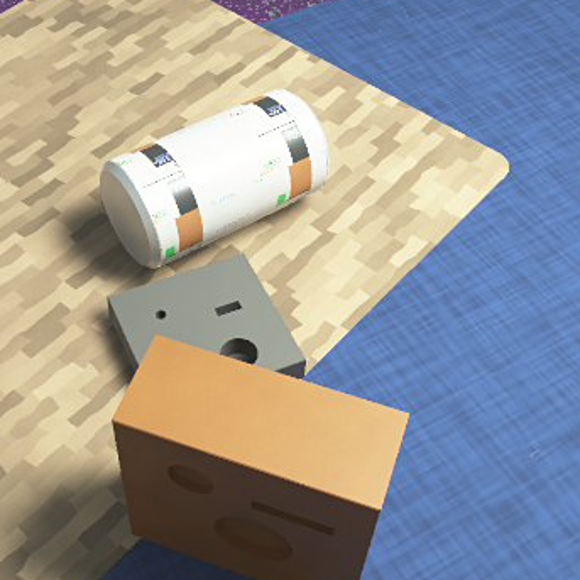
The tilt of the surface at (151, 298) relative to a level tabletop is 0°.
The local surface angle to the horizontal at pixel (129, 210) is 89°.
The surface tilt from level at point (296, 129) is 31°.
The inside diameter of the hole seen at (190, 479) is 2.0 centimeters.
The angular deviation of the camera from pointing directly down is 39°.
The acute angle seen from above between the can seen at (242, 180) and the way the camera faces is 50°.
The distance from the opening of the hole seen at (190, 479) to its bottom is 0.4 centimeters.
